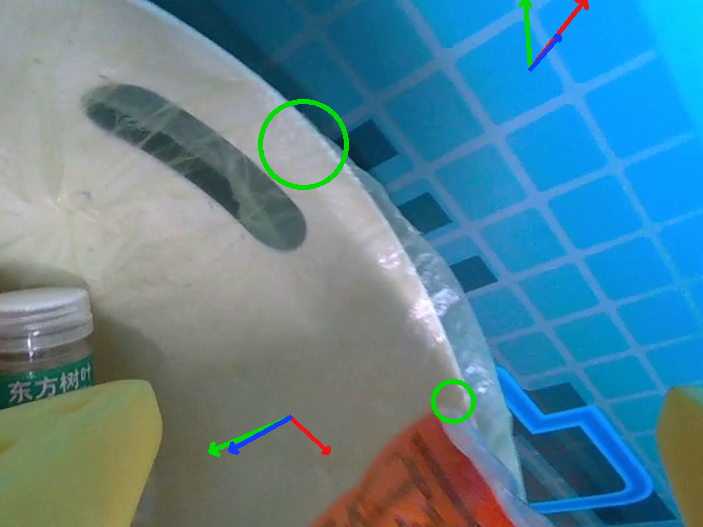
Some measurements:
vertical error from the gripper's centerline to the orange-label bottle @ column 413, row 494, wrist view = 1.9 inches down.
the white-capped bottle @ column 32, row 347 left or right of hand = Left.
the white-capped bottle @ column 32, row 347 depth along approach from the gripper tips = 3.6 inches.
